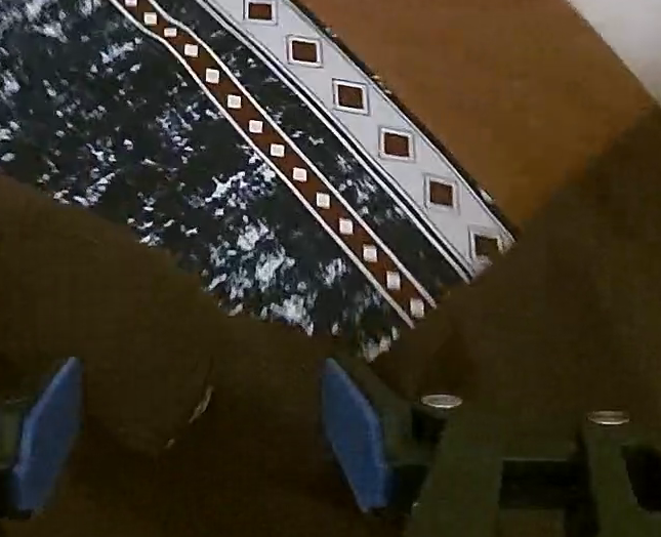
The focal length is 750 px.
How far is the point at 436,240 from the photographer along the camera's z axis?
238mm

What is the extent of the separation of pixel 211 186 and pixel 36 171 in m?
0.055

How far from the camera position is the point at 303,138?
0.790 ft

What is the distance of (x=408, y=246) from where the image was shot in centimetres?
23.6

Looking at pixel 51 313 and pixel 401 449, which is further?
pixel 51 313

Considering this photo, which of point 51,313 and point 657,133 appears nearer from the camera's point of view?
point 51,313

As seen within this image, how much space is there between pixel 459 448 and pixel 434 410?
13mm

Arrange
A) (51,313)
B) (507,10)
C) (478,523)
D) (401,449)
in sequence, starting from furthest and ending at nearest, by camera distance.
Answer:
(507,10) > (51,313) > (401,449) > (478,523)

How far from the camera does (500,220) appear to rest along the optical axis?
0.247 metres

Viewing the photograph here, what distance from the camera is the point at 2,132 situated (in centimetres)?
22.3

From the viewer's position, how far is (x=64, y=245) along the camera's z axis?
171mm

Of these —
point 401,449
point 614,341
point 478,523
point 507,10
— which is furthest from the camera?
point 507,10

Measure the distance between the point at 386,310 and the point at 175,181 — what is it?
2.95 inches

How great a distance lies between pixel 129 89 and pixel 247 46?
43 mm

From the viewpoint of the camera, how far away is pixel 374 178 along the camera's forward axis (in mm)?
241

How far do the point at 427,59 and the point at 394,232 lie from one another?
0.232 feet

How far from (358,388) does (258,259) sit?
0.119 meters

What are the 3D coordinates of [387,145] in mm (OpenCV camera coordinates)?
(19, -40, 247)

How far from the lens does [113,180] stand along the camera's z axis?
22.5cm

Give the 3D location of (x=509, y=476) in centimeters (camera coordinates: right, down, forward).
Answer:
(2.2, 2.4, 8.6)

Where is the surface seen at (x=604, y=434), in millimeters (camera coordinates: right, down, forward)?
(34, 21, 88)

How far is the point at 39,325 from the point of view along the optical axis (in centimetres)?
16.8
